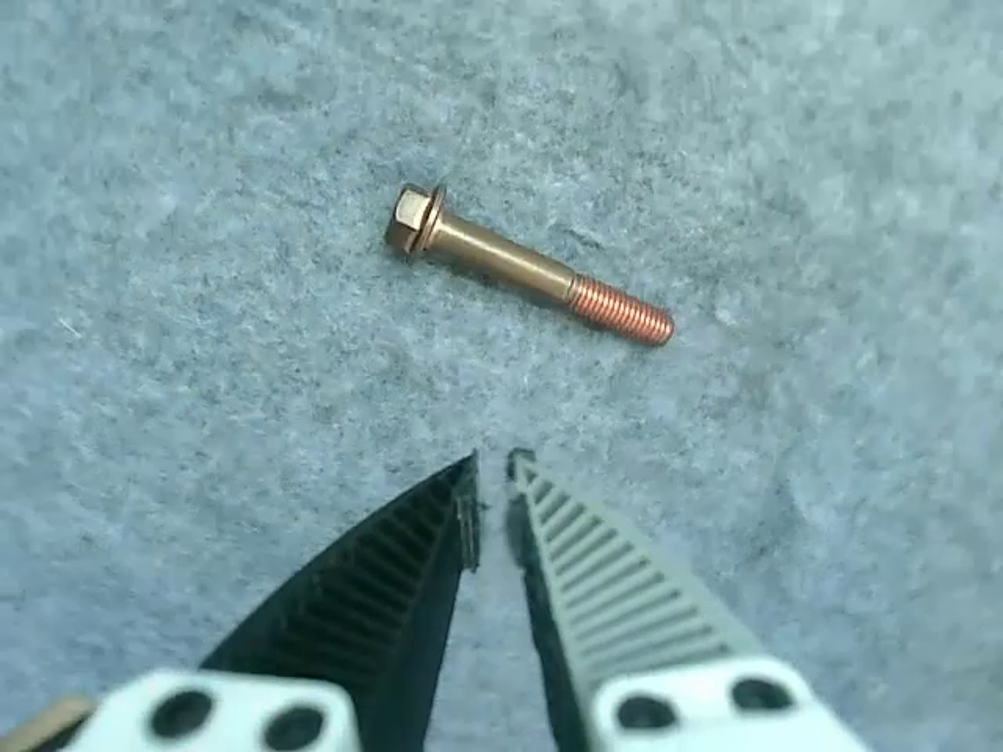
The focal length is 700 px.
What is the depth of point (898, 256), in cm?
18.1
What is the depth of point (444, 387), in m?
0.189
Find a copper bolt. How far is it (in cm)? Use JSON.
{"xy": [419, 227], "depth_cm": 16.1}
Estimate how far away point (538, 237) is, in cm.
17.7
